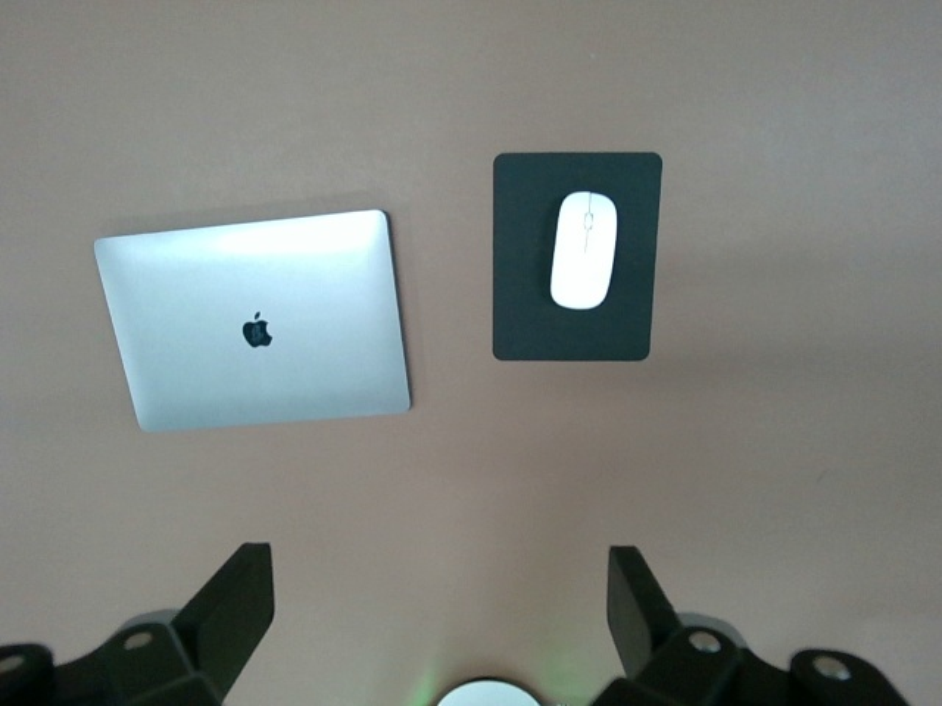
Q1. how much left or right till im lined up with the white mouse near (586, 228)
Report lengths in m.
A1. 0.114 m right

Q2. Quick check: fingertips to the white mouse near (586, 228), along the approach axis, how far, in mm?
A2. Around 390 mm

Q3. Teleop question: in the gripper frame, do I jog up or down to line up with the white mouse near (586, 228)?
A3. Up

